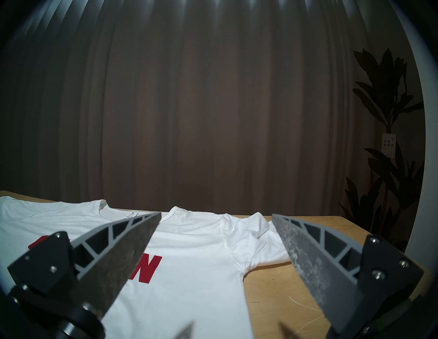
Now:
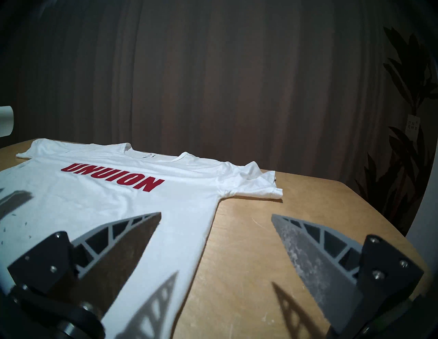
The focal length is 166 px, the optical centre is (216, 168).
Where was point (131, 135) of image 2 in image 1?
[101, 180]
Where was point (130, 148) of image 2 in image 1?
[105, 206]
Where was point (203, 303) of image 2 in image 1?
out of view
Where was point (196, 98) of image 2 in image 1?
[173, 138]
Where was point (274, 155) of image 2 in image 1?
[257, 189]
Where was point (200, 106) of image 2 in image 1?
[177, 146]
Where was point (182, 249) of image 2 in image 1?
out of view
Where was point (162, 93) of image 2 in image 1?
[136, 134]
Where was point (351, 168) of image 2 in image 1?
[331, 192]
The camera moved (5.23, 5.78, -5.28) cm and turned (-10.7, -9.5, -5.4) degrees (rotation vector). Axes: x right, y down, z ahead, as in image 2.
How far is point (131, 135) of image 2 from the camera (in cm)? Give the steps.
In image 1: (101, 180)
Lens distortion: too large to triangulate
Estimated depth: about 115.0 cm
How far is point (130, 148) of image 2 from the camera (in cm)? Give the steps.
In image 1: (105, 206)
Lens distortion: too large to triangulate
Estimated depth: about 53.2 cm
